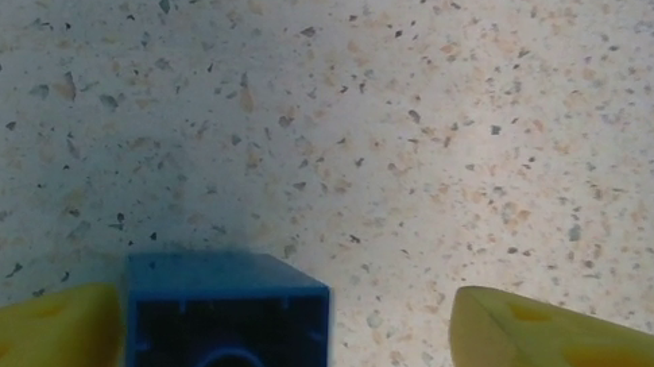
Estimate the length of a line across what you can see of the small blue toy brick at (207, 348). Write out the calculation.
Real size: about 3.1 cm
Edges: (127, 348), (328, 348)
Size in pixels = 328 - 127 = 201 px
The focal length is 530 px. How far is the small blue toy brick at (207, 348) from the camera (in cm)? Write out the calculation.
Distance = focal length * real size / size in pixels = 530 * 3.1 / 201 = 8.2 cm
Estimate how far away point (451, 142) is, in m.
0.142
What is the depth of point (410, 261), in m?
0.135
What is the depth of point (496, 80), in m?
0.149
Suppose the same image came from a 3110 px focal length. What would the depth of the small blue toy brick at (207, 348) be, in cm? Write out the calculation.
Distance = focal length * real size / size in pixels = 3110 * 3.1 / 201 = 48.0 cm
